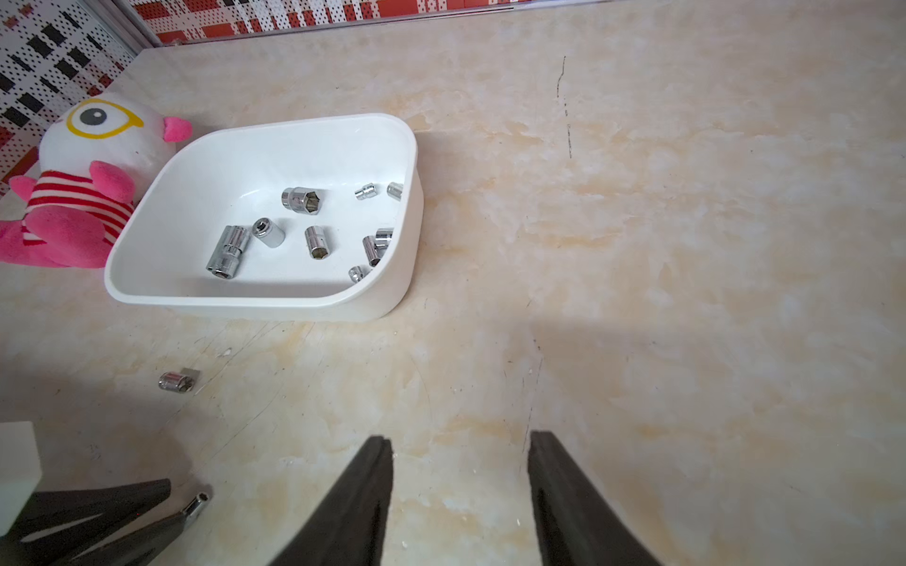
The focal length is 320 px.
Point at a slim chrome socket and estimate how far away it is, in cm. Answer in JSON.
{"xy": [316, 240], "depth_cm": 29.0}
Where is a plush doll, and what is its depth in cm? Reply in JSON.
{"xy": [105, 150], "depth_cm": 32.4}
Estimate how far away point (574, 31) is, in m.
0.386
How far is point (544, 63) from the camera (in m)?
0.369
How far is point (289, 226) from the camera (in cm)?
32.3
